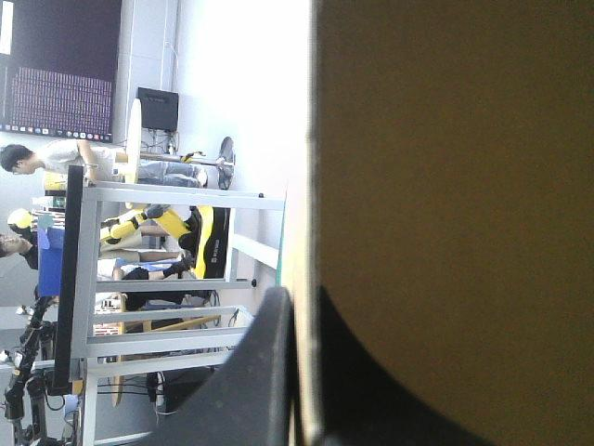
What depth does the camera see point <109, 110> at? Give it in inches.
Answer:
About 201.8 inches.
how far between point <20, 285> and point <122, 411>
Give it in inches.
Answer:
They're about 95.7 inches apart.
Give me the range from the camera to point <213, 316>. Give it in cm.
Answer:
The camera is 312.8 centimeters from point <213, 316>.
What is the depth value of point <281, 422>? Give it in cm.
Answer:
Around 6.5 centimeters.
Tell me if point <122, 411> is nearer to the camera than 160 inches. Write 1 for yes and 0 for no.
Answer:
1
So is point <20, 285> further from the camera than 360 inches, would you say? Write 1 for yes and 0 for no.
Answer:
0
